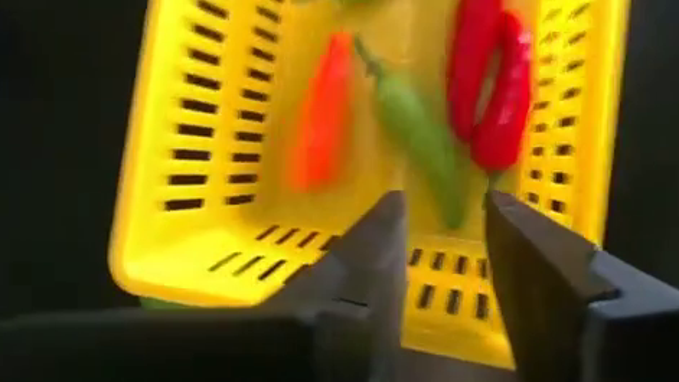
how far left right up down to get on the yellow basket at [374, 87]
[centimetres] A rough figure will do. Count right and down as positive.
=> (-2, -1)
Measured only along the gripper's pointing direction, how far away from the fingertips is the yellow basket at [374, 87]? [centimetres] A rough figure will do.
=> 6
